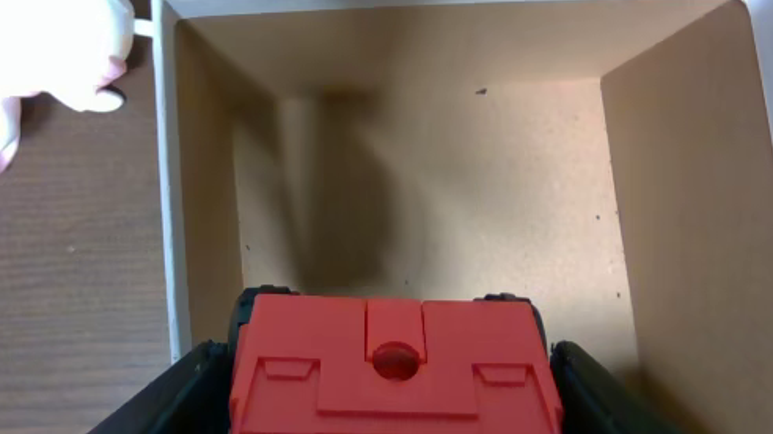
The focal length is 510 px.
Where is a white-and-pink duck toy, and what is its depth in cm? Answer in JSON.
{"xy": [44, 41], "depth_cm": 18.7}
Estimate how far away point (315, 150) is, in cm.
23.3
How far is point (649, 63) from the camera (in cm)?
20.9
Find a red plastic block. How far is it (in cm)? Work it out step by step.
Location: (399, 387)
Opposite edges: (233, 385), (553, 385)
Size in the image = 553 - 233 = 320 px
Real size ~ 4.7 cm
Distance = focal length * real size / size in the image = 510 * 4.7 / 320 = 7.5 cm
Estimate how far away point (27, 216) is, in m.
0.220
